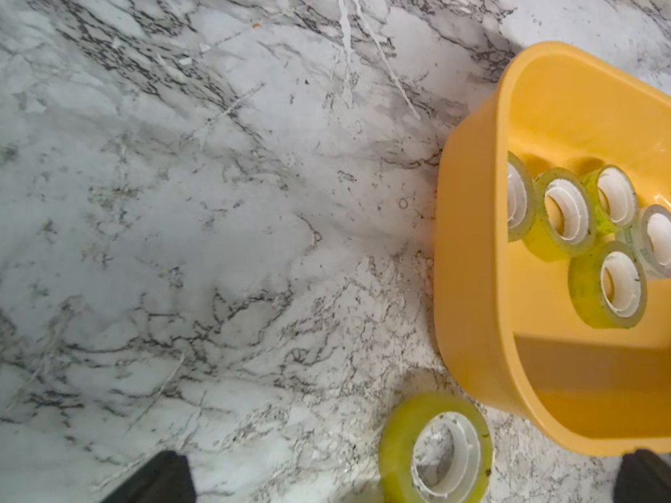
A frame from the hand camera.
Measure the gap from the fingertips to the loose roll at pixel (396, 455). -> 0.090 metres
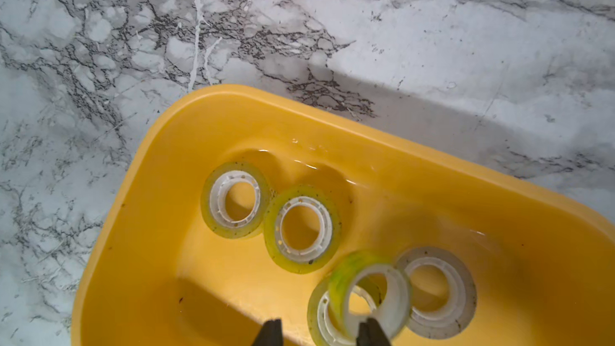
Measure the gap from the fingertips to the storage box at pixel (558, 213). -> 0.108 metres
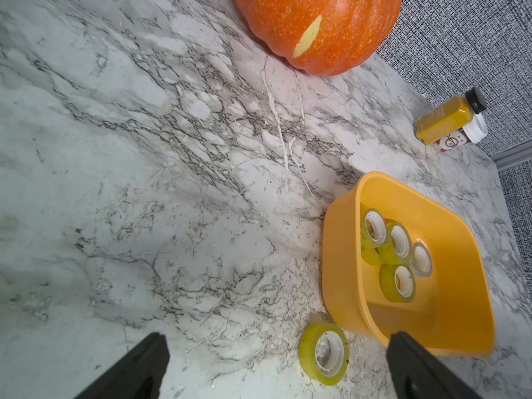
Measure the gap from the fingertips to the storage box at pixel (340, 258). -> 0.135 metres
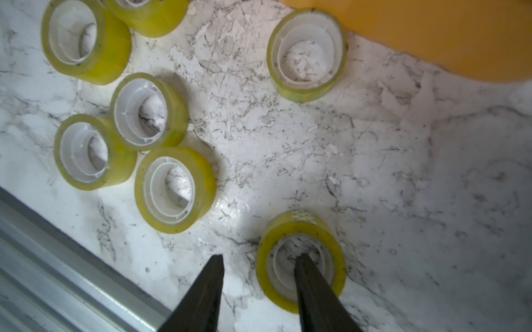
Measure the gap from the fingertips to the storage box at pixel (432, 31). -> 0.147 metres
